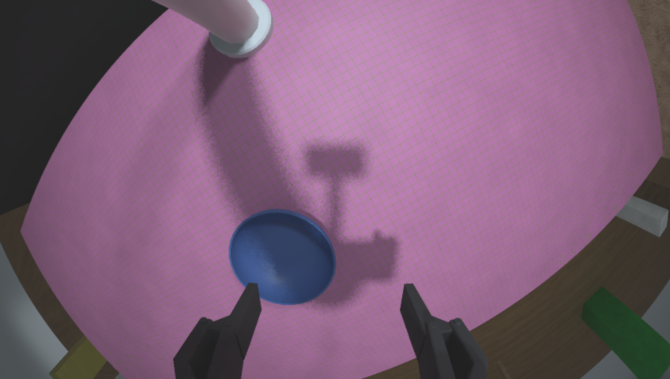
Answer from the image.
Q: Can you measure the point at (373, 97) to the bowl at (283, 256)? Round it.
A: 10 in.
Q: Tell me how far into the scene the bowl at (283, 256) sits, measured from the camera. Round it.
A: 15 in.
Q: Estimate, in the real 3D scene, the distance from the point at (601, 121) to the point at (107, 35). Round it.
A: 38 in.
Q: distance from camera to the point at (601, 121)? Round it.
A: 13 in.
